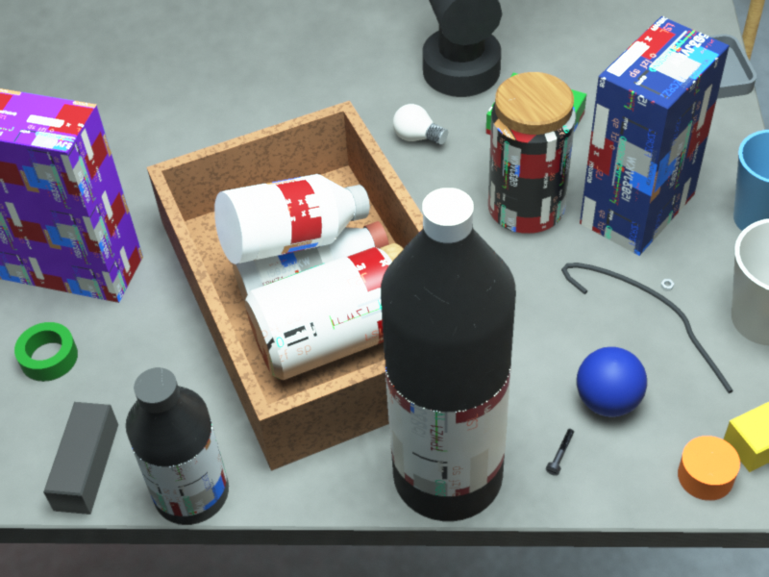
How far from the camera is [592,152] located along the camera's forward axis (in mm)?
1030

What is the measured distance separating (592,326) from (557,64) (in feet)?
1.14

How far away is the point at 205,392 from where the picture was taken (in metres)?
1.00

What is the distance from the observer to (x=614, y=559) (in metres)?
1.91

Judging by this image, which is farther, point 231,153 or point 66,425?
point 231,153

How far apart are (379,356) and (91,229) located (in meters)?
0.27

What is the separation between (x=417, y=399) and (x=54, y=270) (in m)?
0.42

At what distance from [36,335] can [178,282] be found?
13.4 cm

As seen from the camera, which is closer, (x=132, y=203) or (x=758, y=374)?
(x=758, y=374)

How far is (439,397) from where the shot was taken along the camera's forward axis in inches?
30.88

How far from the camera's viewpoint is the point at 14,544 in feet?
6.45

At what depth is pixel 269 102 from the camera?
1.23 metres

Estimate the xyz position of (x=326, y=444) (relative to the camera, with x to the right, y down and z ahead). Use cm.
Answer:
(-4.7, 12.7, 95.9)

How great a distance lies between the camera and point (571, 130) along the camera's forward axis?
3.337 ft

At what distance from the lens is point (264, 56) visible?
1.28m

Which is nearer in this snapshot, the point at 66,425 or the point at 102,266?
the point at 66,425

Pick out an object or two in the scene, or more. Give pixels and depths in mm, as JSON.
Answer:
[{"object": "block", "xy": [81, 458], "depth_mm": 929}]

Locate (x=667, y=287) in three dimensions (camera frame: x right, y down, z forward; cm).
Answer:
(25.1, -0.1, 104.8)
